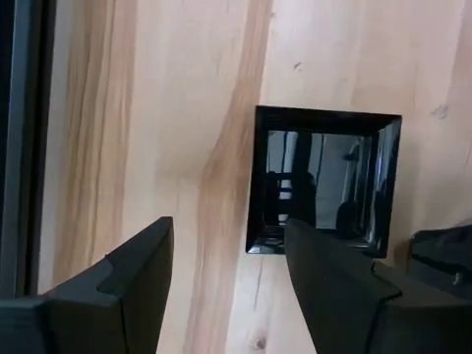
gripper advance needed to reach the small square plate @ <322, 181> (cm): 4.0
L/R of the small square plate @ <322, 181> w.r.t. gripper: right
